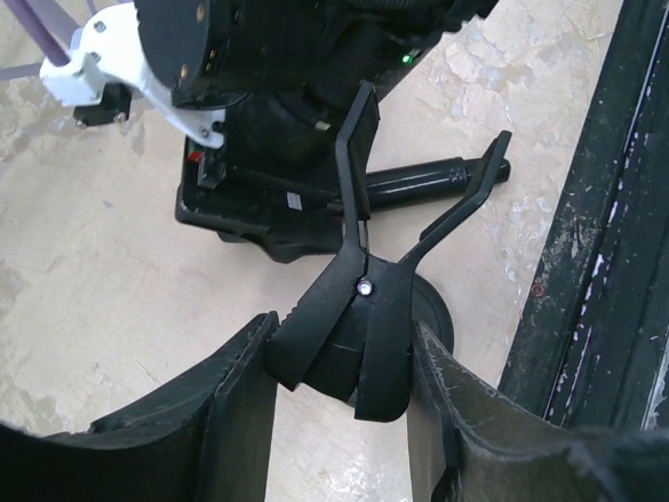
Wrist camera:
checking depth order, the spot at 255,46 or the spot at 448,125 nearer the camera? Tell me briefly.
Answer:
Should be the spot at 255,46.
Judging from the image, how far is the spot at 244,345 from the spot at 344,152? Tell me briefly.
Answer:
Close to 5.7 cm.
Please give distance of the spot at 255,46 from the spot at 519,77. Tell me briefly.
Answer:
Approximately 32.4 cm.
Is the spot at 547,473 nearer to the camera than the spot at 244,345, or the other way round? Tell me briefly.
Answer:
The spot at 547,473, I think.
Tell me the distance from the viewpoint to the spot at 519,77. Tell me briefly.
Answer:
About 41.7 cm from the camera.
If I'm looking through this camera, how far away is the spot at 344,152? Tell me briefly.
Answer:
Estimated at 13.4 cm.
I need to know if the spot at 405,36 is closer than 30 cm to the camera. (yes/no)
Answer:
Yes
